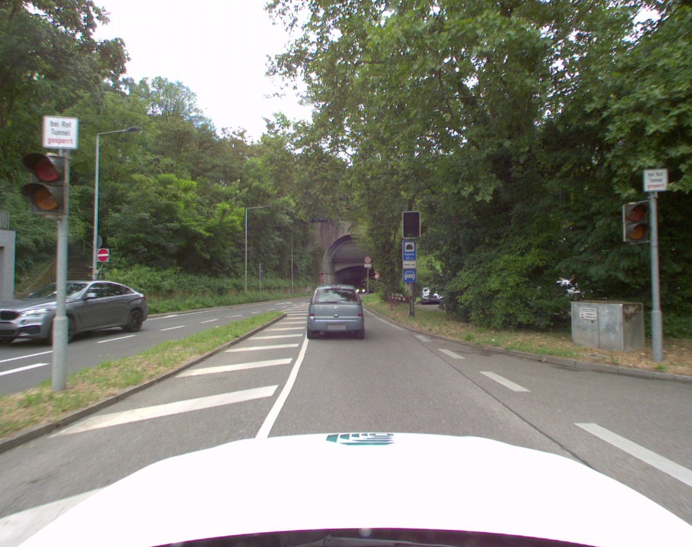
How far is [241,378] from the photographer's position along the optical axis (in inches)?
268

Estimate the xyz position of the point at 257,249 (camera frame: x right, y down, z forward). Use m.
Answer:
(-10.60, -2.83, 49.94)

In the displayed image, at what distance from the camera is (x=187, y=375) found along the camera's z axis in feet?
23.3

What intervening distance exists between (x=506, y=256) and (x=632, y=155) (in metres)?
4.47

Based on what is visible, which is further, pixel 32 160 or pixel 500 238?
pixel 500 238

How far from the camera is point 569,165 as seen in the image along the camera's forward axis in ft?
32.9

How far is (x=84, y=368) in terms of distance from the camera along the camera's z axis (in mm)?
6923

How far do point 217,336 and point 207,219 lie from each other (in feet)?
81.4

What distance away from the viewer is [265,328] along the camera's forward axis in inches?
583

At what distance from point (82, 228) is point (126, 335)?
70.7 ft

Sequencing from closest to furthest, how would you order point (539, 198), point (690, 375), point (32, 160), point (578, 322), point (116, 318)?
point (32, 160) < point (690, 375) < point (578, 322) < point (539, 198) < point (116, 318)

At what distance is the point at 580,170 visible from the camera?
1076 cm

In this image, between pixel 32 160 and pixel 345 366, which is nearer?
pixel 32 160

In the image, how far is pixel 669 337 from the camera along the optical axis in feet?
30.6

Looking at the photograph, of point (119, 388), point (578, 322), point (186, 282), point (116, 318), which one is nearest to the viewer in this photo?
point (119, 388)

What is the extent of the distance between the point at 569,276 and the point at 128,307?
13499 mm

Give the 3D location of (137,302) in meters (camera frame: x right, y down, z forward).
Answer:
(-6.99, 0.96, 14.10)

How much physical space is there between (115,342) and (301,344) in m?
5.13

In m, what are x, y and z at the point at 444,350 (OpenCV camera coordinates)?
(2.40, 1.85, 10.08)

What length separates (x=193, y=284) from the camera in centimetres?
2797

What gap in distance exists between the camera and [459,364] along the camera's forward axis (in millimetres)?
8155

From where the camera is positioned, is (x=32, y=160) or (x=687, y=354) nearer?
(x=32, y=160)

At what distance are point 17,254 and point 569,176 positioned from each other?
24.6 meters
